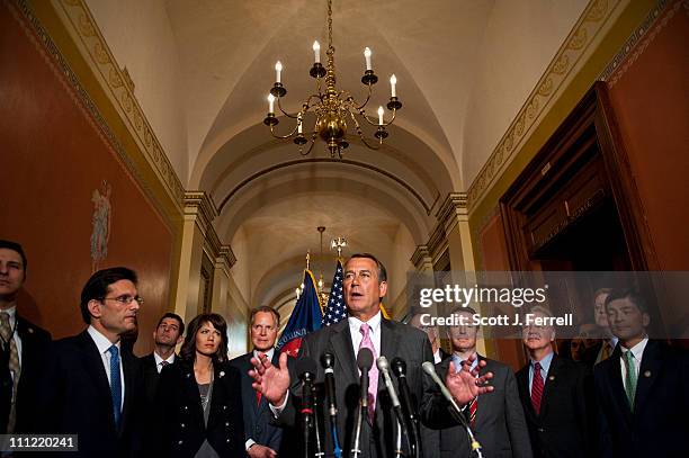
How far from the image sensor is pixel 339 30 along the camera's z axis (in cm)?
615

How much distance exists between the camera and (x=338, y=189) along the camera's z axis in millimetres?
10383

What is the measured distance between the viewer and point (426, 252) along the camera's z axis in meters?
9.31

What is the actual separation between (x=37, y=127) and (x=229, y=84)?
3.81 metres

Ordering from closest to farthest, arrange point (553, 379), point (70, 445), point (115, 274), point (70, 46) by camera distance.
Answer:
point (70, 445)
point (115, 274)
point (553, 379)
point (70, 46)

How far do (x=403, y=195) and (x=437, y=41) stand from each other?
3905mm

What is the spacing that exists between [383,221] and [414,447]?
1121 centimetres

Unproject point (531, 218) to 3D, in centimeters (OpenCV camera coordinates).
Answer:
(200, -11, 516)

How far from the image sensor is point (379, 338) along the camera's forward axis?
2027 mm

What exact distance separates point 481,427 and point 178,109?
17.9ft

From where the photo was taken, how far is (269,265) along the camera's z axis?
1454 centimetres

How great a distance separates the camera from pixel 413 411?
1.42 meters

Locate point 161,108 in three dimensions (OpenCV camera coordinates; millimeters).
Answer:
(-2153, -1417, 5707)

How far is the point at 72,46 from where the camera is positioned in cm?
355

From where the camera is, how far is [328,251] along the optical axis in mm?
14633

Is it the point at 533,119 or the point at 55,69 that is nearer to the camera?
the point at 55,69

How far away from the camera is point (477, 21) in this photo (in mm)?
5863

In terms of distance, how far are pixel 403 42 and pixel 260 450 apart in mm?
5249

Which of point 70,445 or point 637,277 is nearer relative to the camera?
point 70,445

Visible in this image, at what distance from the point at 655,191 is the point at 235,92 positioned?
17.5ft

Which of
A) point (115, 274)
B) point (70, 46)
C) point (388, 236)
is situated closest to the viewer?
point (115, 274)

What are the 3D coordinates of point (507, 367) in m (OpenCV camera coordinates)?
(0.92, 0.78, 2.75)

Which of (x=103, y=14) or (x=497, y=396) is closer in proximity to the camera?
(x=497, y=396)
